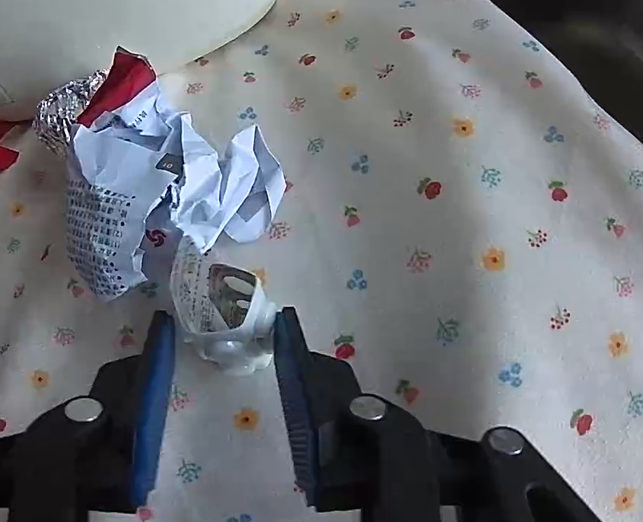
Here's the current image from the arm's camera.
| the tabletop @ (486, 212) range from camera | 14cm. |
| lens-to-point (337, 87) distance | 18cm. |
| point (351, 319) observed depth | 15cm. |
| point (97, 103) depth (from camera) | 13cm. |
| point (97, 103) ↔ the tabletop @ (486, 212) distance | 13cm. |
